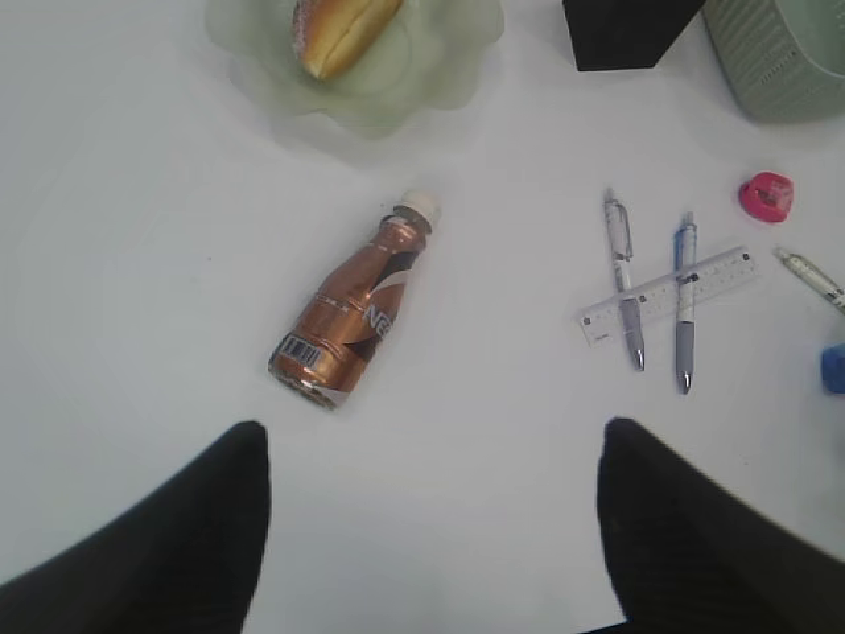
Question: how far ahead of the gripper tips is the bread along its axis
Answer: 0.410 m

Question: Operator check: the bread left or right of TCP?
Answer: left

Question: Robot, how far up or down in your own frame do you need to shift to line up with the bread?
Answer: 0.081 m up

